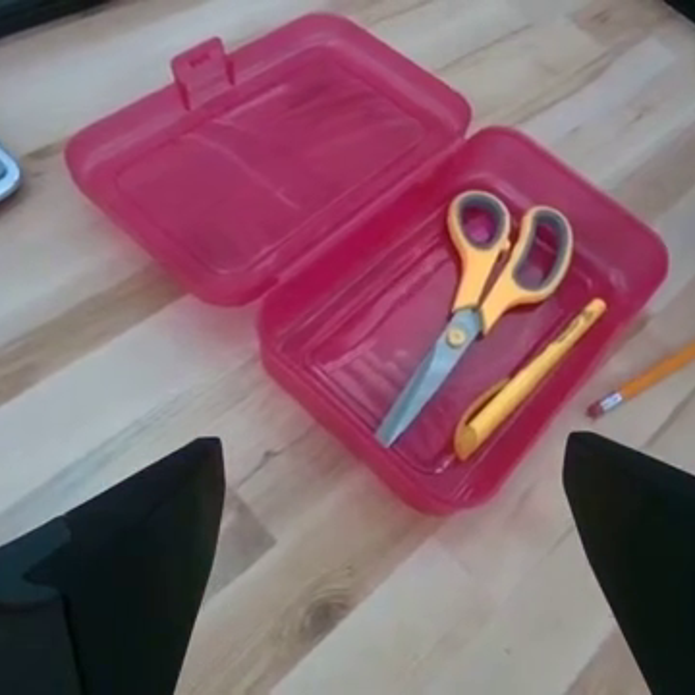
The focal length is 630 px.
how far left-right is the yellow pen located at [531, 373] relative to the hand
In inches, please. Right: 4in
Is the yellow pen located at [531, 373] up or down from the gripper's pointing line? Down
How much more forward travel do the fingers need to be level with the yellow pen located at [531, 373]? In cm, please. 21cm
